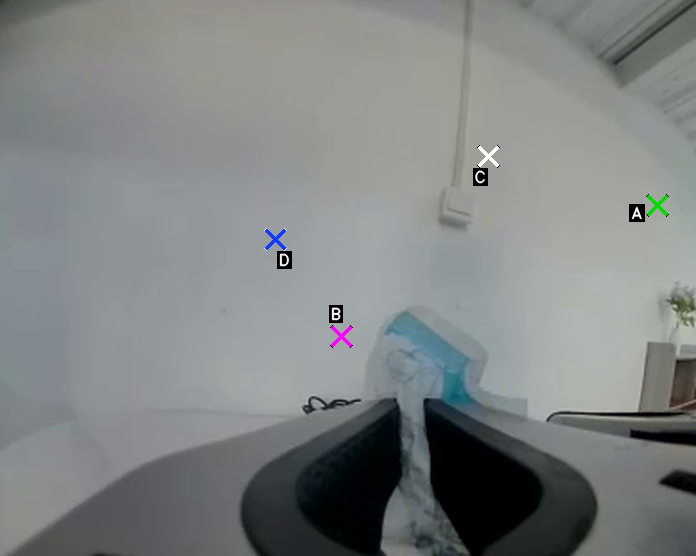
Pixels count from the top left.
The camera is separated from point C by 712 mm.
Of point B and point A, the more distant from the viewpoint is point A.
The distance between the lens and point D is 655 mm.
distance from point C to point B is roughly 681 mm
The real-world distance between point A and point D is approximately 1713 mm.
